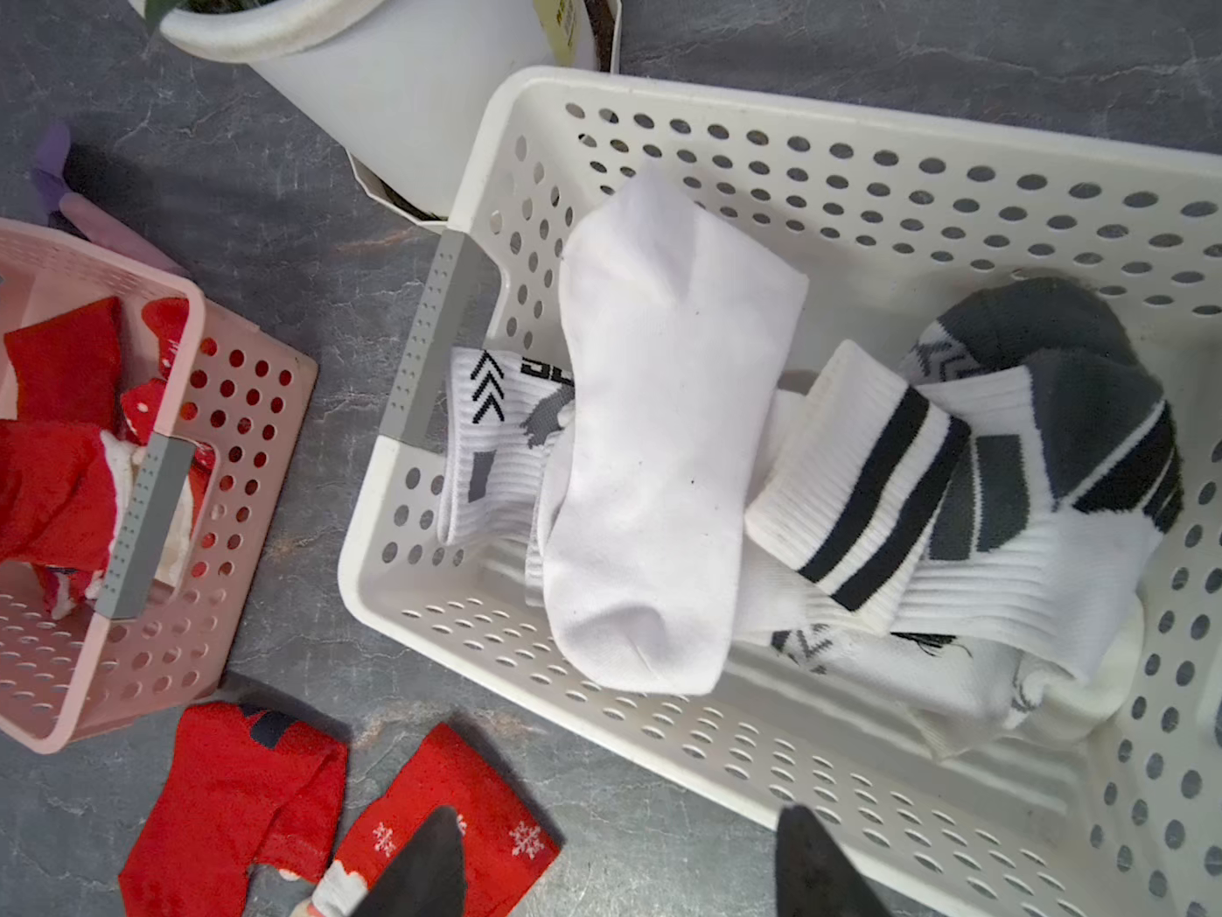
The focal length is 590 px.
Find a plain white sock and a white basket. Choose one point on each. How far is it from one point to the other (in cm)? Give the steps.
Plain white sock: at (676, 297), depth ≈ 20.9 cm
White basket: at (1137, 858), depth ≈ 18.1 cm
Offset in the image plane ≈ 22.0 cm
Depth offset = 20.9 - 18.1 = 2.8 cm
Distance = √(offset in the image plane² + depth offset²) = √(22.0² + 2.8²) = 22.2 cm
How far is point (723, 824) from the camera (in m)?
0.258
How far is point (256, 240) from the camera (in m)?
0.361
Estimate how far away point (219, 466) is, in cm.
29.3
